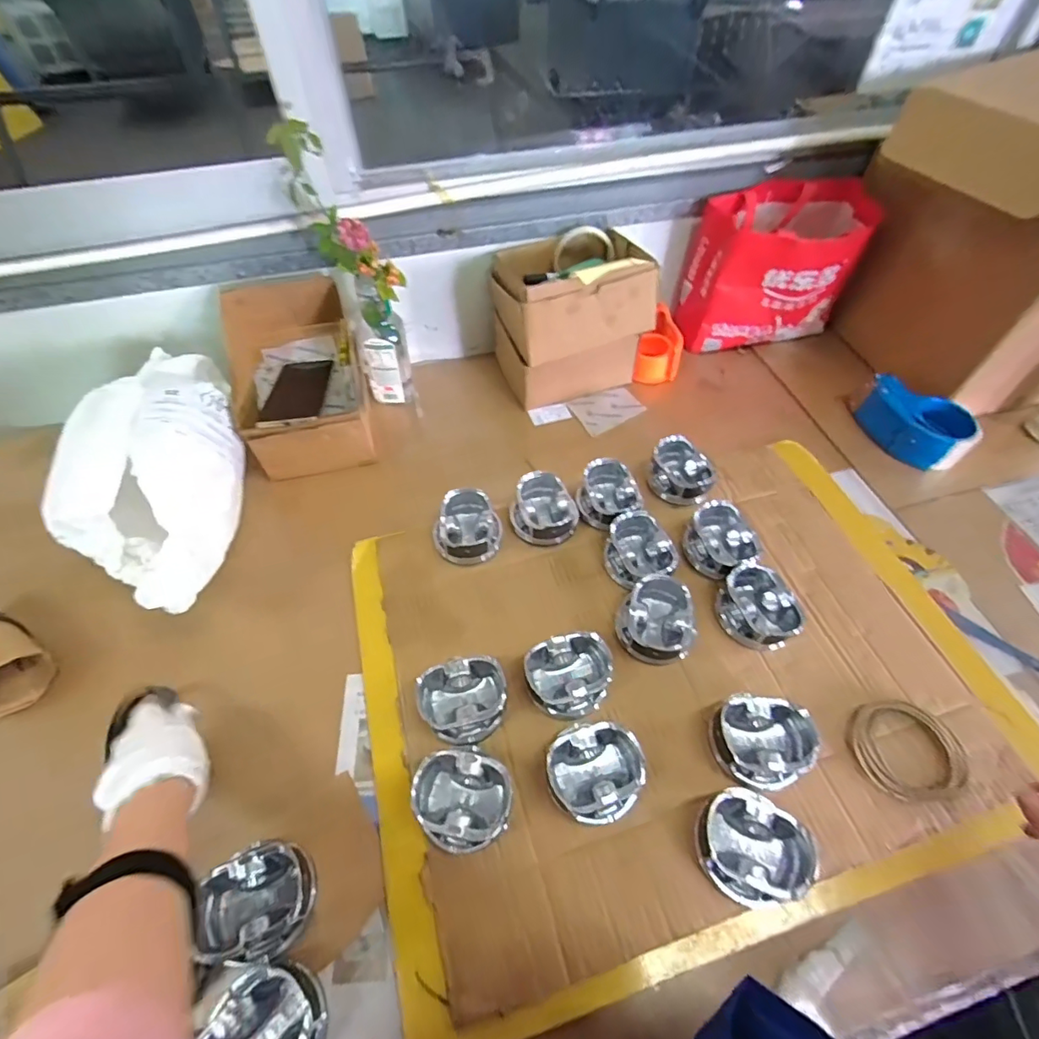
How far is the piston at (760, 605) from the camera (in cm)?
56.7
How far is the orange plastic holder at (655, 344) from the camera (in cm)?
83.5
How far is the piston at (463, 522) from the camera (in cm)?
62.7
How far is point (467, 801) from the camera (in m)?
0.438
